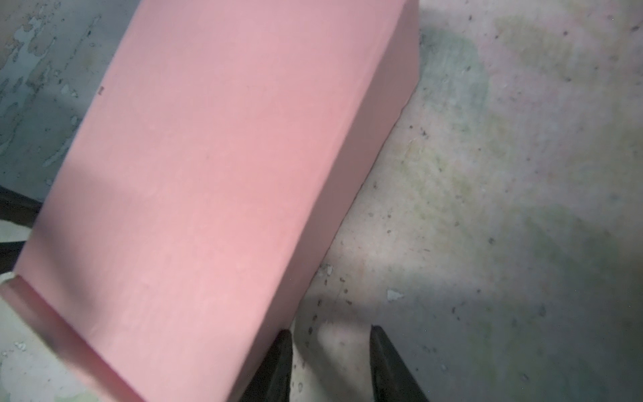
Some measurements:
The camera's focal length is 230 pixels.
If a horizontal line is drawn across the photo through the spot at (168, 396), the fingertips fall above it.
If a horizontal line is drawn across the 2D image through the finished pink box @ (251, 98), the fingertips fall below it.
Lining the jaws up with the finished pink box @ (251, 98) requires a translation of 26 mm left and 85 mm up.
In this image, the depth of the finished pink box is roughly 81 mm.
